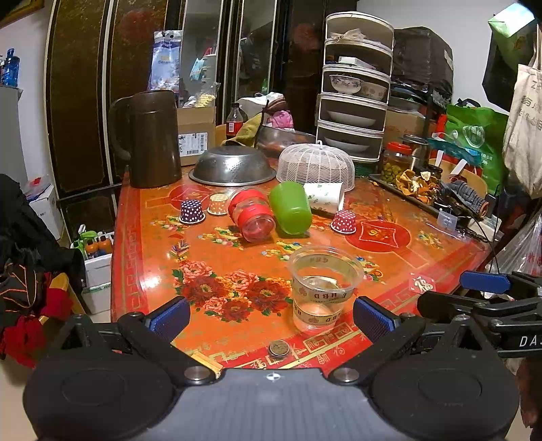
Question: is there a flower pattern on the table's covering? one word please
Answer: yes

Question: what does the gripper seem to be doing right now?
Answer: reaching for the clear cup

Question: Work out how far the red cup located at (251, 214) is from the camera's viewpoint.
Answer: roughly 38.3cm

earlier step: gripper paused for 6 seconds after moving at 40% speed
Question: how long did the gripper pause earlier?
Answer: it paused for 6 seconds.

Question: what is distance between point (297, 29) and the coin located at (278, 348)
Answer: roughly 162.5cm

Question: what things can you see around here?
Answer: there's a clear cup, red and green cups, some patterned balls, a dark jug, a metal bowl, a white woven basket, jars and a rack of shelves.

